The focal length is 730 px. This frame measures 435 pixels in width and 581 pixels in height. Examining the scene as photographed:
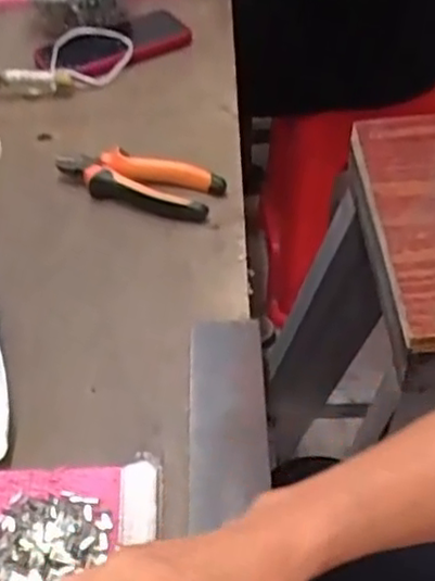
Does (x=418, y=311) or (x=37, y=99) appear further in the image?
(x=37, y=99)

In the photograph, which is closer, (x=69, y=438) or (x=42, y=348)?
(x=69, y=438)

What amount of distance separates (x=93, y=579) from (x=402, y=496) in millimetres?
153

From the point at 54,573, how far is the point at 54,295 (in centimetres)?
23.5

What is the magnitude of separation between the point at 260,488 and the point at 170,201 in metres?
0.27

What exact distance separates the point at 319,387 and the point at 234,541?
2.526 ft

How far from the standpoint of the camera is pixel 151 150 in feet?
2.49

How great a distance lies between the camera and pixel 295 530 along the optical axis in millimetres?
332

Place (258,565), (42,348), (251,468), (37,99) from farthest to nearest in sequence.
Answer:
(37,99)
(42,348)
(251,468)
(258,565)

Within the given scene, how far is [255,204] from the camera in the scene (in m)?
1.78

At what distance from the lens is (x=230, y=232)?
60.3cm

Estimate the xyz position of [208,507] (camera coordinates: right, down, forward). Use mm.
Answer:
(-5, 127, 414)

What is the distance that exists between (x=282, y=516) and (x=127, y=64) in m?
0.59

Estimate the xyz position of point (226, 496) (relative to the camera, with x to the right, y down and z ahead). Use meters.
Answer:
(0.005, 0.121, 0.418)

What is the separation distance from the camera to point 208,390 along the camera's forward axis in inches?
18.47

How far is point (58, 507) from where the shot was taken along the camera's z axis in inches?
15.89

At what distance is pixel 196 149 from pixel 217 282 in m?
0.21

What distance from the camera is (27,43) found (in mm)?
902

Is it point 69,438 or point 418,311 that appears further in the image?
point 418,311

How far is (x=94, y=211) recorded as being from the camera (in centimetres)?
62.5

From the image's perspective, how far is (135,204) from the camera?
620mm

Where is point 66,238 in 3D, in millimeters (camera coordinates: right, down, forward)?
(-127, -42, 611)

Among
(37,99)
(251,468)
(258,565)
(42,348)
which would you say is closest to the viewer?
(258,565)
